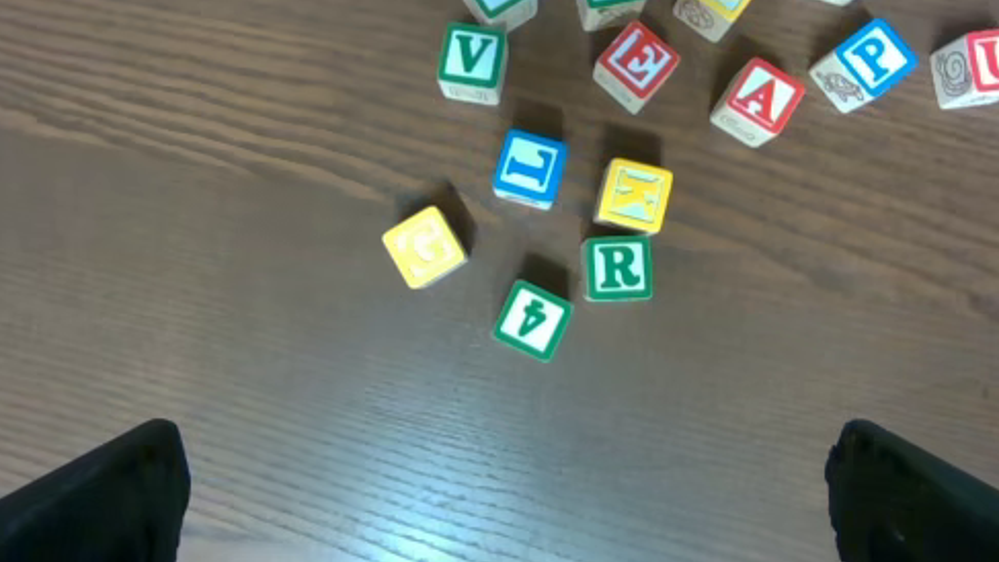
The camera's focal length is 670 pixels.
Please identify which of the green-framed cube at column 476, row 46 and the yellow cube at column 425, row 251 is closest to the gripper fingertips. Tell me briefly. Should be the yellow cube.
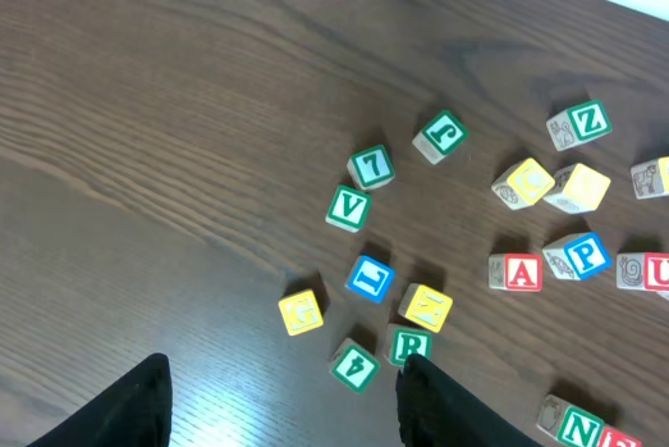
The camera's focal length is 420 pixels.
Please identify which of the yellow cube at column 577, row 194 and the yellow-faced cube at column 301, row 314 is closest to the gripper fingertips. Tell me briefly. Should be the yellow-faced cube.
